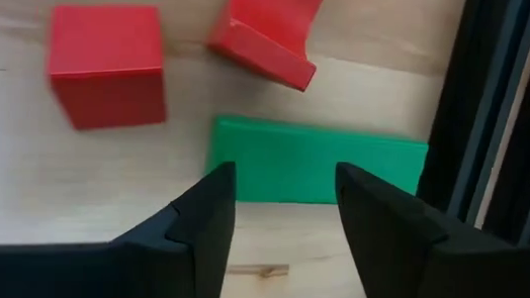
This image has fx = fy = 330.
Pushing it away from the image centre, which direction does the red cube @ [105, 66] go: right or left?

left

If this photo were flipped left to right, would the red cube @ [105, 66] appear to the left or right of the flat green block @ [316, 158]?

right

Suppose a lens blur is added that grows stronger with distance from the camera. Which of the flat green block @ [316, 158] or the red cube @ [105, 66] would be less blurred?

the red cube

